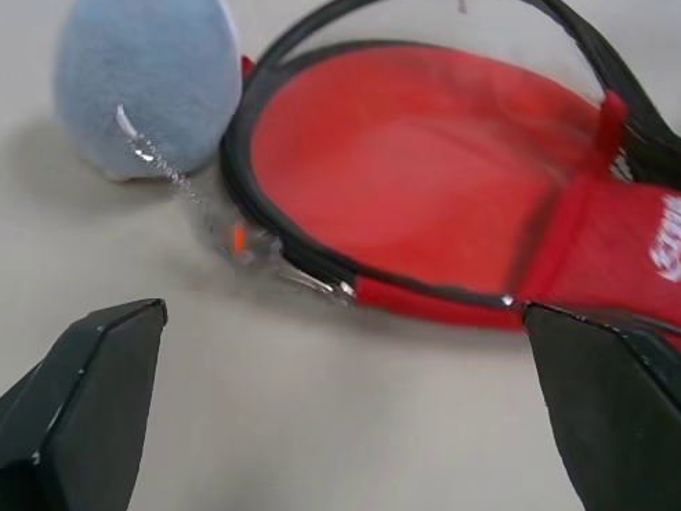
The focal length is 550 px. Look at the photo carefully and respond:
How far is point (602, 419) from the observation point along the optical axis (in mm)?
81

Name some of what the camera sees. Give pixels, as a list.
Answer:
- red paddle [413,173]

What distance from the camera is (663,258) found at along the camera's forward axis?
192 millimetres

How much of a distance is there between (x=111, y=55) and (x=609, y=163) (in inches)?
7.98

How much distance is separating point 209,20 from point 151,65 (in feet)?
0.084

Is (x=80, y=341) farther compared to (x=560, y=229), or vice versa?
(x=560, y=229)

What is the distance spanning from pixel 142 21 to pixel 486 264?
0.146 m

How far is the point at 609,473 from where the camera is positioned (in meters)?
0.078

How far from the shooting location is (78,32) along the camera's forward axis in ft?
0.600

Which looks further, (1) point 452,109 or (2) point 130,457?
(1) point 452,109

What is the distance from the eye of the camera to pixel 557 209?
0.208m

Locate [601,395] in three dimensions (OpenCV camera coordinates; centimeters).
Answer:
(3.8, 2.1, 8.1)

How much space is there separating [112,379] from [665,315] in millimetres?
172

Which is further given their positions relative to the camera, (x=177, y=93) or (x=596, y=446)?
(x=177, y=93)

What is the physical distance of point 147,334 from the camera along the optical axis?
0.091 metres

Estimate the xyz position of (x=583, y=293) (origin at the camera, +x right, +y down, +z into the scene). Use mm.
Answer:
(79, 13, 182)

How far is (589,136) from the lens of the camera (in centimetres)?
24.7

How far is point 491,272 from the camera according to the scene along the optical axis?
195mm
